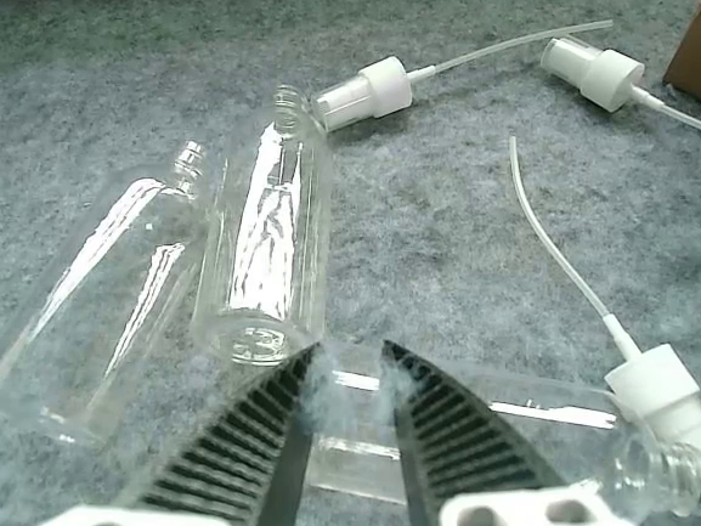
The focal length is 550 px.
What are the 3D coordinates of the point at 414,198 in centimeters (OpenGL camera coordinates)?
(2.7, 2.7, -23.1)

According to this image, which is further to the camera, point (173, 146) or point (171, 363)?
point (173, 146)

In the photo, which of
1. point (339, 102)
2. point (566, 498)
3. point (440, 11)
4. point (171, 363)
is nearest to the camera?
point (566, 498)

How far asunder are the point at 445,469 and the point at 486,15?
26.9 centimetres

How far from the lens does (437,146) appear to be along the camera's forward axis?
0.25 meters

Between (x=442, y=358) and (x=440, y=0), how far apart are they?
210 millimetres

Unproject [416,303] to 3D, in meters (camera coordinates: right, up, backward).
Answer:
(0.025, -0.015, -0.205)

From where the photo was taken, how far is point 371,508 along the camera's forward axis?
0.549 feet

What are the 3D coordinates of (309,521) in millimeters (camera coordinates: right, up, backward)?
(-13, -79, -166)

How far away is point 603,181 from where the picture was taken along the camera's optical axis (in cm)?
23.2

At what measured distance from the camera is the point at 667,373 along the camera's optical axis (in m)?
0.17

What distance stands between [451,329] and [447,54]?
0.504 ft

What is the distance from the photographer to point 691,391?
0.554ft

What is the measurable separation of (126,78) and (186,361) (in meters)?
0.16

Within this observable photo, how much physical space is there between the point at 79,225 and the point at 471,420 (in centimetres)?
19.1

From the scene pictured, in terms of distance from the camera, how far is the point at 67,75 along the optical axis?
280mm

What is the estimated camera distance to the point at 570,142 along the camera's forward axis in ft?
0.80

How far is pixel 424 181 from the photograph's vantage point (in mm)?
236

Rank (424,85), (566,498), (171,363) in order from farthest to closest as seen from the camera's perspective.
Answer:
(424,85)
(171,363)
(566,498)

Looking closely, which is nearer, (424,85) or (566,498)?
(566,498)

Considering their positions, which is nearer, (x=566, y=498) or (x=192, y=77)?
(x=566, y=498)

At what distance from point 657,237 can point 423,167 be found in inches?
3.87

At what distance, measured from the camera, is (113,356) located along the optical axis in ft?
0.65
